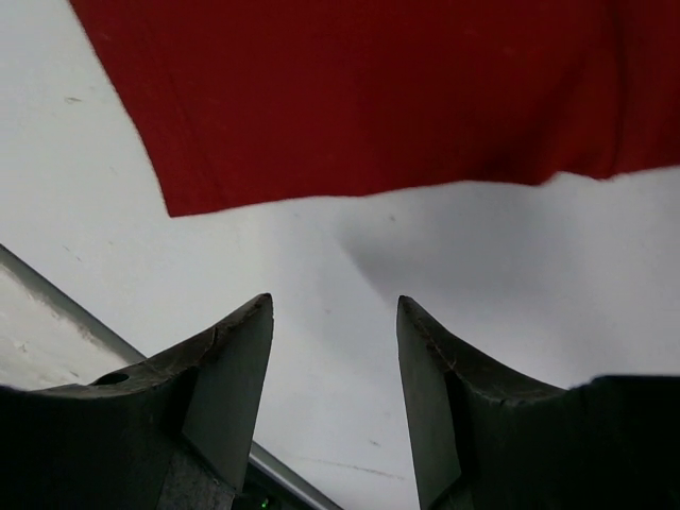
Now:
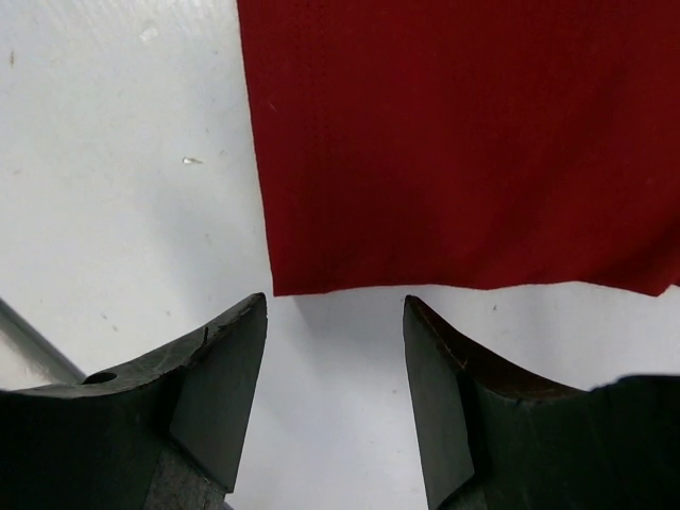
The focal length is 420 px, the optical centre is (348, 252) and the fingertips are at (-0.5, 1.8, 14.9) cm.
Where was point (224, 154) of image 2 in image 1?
[94, 88]
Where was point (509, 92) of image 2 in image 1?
out of view
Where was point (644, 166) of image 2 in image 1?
[494, 35]
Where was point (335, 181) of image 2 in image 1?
[186, 101]
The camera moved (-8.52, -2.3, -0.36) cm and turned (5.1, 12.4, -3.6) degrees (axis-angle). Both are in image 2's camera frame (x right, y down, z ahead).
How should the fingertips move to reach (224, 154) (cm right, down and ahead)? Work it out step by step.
Same point in image 1: (94, 88)
Lens distortion: small
With the camera's turn undone = (94, 88) rotated by (-5.1, -12.4, 3.6) degrees = (-26, 85)
Shift in x = -26 - 224 = -250 px
Pixels from centre = -26 - 348 = -374 px
Depth = (focal length · move right - pixels from centre · move ahead) / shift = (420 · (-8.52) - (-374) · (-0.36)) / (-250) = (-3578.4 - 134.64) / (-250) = -3713.04 / (-250) = 14.9 cm
Right of the camera = (x - centre x) · depth / focal length = (224 - 348) · 14.9 / 420 = -4.4 cm
Down from the camera = (y - centre y) · depth / focal length = (154 - 252) · 14.9 / 420 = -3.5 cm
Offset = (right, down, depth) - fingertips = (-4.4, -3.5, 14.9) - (-0.5, 1.8, 14.9) = (-3.9, -5.3, 0.0) cm
Between the fingers? no
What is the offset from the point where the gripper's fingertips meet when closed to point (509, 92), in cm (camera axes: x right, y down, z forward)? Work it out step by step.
Same point in image 1: out of view, so can't triangulate
Depth ≈ 13.1 cm
Right of the camera = (x - centre x) · depth / focal length = (509 - 348) · 13.1 / 420 = 5.0 cm
Down from the camera = (y - centre y) · depth / focal length = (92 - 252) · 13.1 / 420 = -5.0 cm
Offset = (right, down, depth) - fingertips = (5.0, -5.0, 13.1) - (-0.5, 1.8, 14.9) = (5.5, -6.8, -1.8) cm
Between the fingers? no
